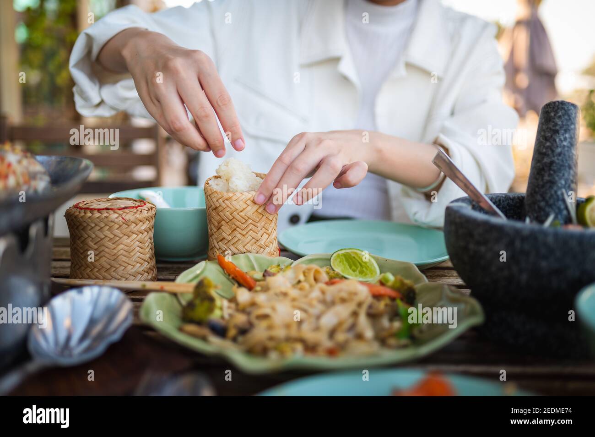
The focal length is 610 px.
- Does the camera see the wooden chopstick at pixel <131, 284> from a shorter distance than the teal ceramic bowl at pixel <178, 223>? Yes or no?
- yes
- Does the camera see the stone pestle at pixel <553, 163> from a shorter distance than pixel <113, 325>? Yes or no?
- no
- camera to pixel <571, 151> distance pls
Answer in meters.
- It's about 0.624 meters away.
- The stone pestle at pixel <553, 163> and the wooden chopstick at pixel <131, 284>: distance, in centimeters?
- Around 45.2 centimeters.
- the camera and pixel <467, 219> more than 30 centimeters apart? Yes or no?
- yes
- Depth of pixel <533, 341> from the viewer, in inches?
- The depth is 21.6 inches.
